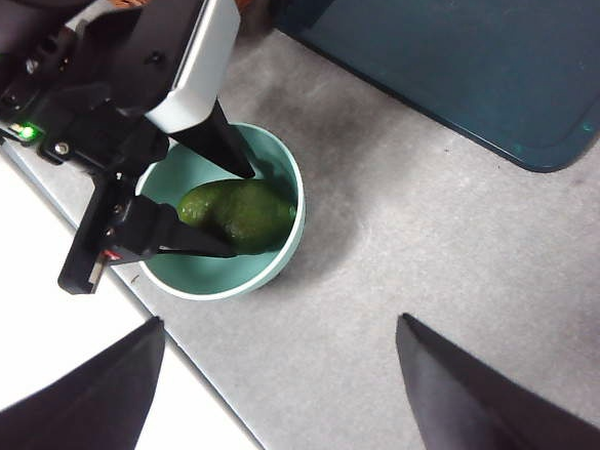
Input: What up/down adjustment of the end effector, in its own frame, centers it on the dark flat tray located at x=456, y=60 in m? A rough figure will do. Return JSON. Count up as positive.
Output: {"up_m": 0.06}
Input: Along the tool's pointing axis, how far past the tip is the dark flat tray located at x=456, y=60 in m? A rough figure will do. Return JSON.
Output: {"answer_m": 0.25}
Input: distance left right from fingers to the dark flat tray located at x=456, y=60 in m? A rough figure will do. Return JSON. Count right as positive.
Output: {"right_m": 0.13}
